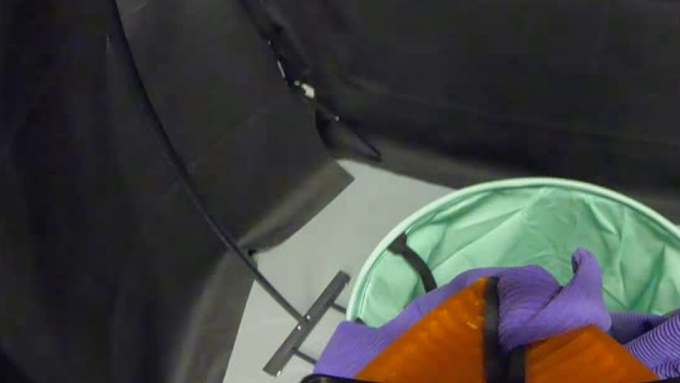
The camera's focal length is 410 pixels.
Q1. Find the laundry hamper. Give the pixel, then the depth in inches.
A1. (x=533, y=230), 16.3 in

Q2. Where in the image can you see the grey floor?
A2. (x=256, y=367)

